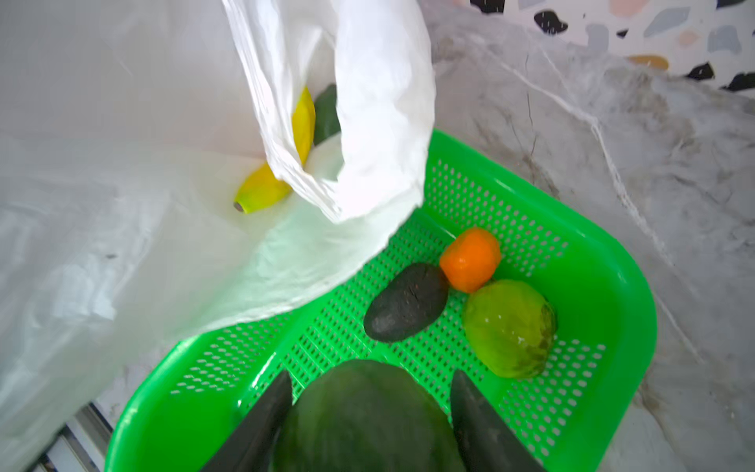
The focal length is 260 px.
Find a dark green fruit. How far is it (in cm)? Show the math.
Location: (410, 303)
Opposite edges: (372, 338), (443, 272)
Apparent span = √((443 - 372)² + (338 - 272)²) = 97 px
True span ≈ 8.9 cm
Distance = focal length × true span / apparent span = 260 × 8.9 / 97 = 23.9 cm
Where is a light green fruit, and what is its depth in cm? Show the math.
Location: (509, 317)
Opposite edges: (474, 350), (551, 307)
Apparent span = √((551 - 474)² + (350 - 307)²) = 88 px
True span ≈ 7.0 cm
Distance = focal length × true span / apparent span = 260 × 7.0 / 88 = 20.7 cm
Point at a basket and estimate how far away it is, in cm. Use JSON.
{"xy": [562, 410], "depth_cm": 18.6}
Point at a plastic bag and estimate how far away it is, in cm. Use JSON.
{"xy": [135, 262], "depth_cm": 15.3}
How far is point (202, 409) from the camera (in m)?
0.233
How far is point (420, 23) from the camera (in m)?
0.117
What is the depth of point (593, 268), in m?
0.208
